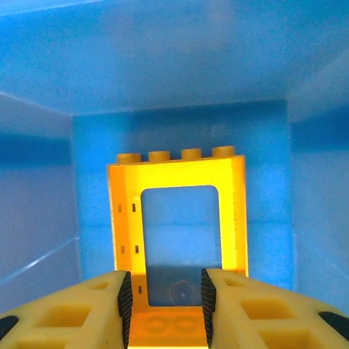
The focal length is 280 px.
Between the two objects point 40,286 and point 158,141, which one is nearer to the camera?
point 40,286

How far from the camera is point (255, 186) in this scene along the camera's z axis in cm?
16.0

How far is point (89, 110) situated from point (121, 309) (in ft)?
0.368

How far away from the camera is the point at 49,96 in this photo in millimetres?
122

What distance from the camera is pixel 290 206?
0.159 m

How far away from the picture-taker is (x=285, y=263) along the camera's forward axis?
0.530 ft

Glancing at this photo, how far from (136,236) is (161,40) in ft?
0.373

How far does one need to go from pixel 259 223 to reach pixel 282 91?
0.071 m

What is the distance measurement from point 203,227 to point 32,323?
0.115 m

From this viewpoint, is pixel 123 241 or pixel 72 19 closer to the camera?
pixel 72 19

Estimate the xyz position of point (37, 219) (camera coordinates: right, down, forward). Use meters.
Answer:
(-0.066, 0.022, 0.134)

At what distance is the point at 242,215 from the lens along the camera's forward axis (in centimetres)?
15.4

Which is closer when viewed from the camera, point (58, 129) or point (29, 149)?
point (29, 149)

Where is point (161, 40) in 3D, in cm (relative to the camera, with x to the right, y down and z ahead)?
(-0.4, -3.7, 7.9)

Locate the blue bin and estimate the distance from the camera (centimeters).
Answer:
[175,80], 11.5 centimeters

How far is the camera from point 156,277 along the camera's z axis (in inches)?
6.61

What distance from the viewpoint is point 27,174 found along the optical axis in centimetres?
12.8

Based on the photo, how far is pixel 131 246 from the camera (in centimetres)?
16.4
